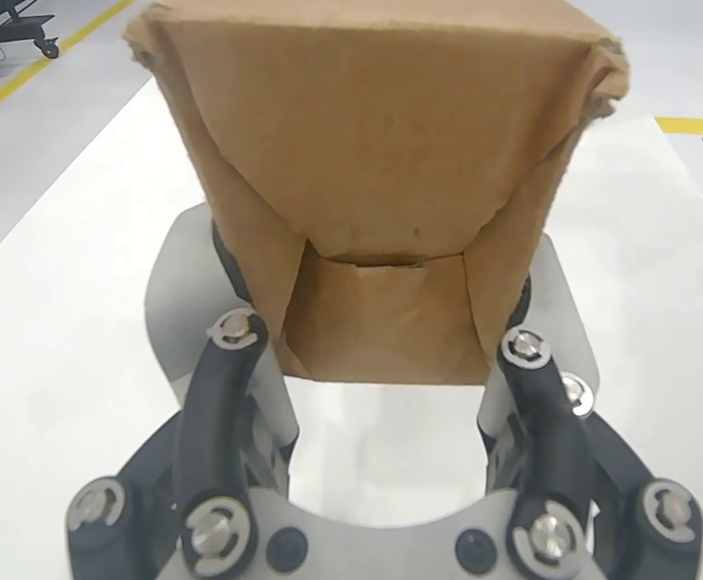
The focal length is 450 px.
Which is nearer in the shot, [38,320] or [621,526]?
[621,526]

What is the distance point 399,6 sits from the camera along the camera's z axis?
61mm

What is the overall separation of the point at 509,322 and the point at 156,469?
0.242ft

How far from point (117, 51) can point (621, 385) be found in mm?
2514

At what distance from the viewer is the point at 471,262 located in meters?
0.090

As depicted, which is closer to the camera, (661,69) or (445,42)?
(445,42)

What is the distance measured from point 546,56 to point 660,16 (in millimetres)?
2815

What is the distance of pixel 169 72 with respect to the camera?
65 mm

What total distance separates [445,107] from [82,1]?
3.532 m

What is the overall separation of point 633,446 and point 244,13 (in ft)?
0.927

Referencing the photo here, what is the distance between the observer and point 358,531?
63mm

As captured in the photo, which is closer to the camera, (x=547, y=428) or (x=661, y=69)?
(x=547, y=428)

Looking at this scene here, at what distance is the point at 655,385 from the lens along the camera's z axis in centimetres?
26.4

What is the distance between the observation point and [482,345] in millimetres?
102

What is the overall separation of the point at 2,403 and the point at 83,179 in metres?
0.221

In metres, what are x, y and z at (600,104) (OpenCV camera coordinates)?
(0.035, -0.026, 0.057)

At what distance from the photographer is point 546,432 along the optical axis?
0.239ft

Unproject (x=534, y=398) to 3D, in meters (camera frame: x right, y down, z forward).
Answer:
(0.032, 0.019, 0.078)

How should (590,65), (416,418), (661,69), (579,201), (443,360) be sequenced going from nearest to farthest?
(590,65), (443,360), (416,418), (579,201), (661,69)

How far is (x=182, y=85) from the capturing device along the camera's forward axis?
0.067 m

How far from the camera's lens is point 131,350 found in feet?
0.994

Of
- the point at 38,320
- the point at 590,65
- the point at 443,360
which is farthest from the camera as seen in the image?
the point at 38,320

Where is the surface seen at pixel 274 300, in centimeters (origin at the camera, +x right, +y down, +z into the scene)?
(-1.6, 0.2, 9.7)
